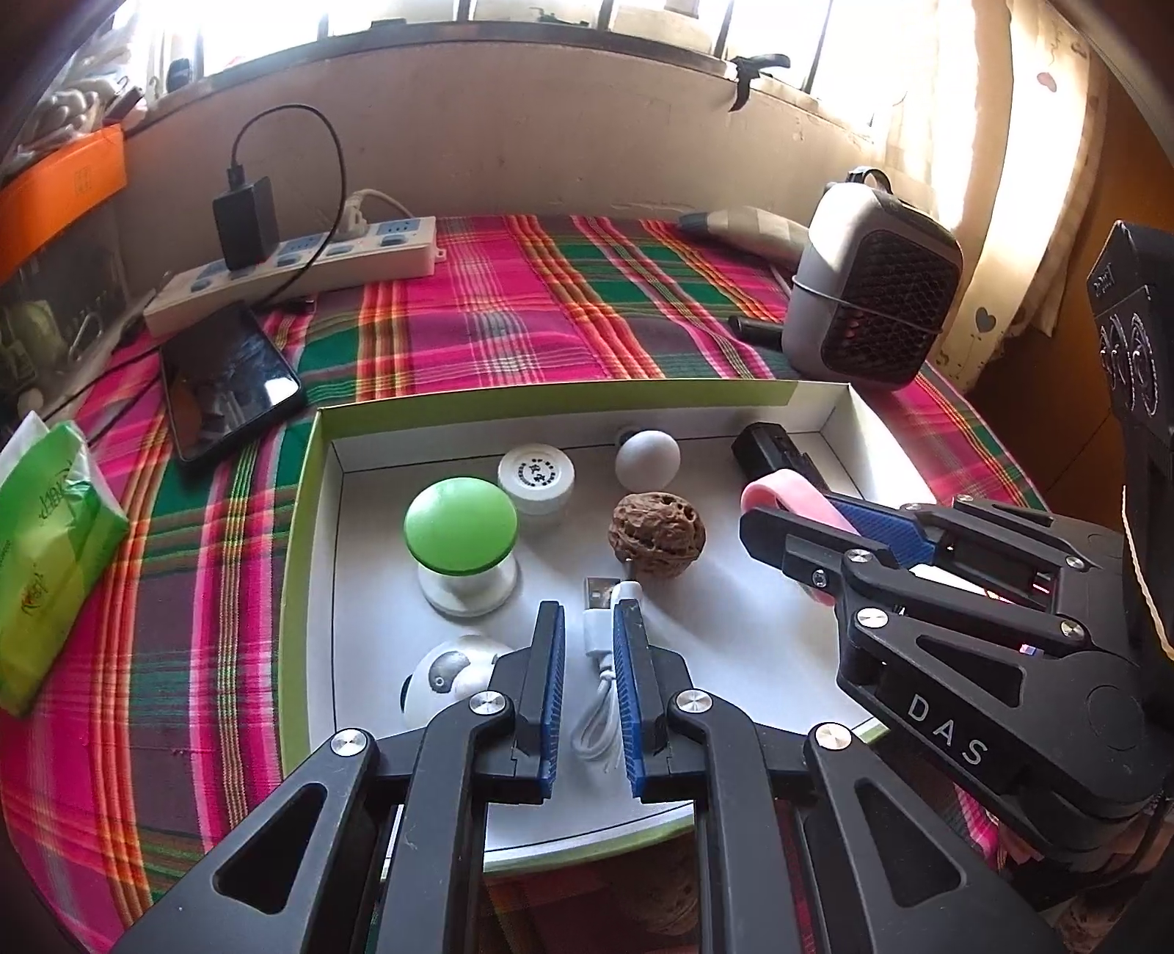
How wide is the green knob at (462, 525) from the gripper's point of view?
1.3 inches
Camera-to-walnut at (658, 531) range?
5.5 inches
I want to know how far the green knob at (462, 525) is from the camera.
4.9 inches
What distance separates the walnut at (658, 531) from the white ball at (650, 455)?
1.4 inches
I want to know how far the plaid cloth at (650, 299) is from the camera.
11.6 inches
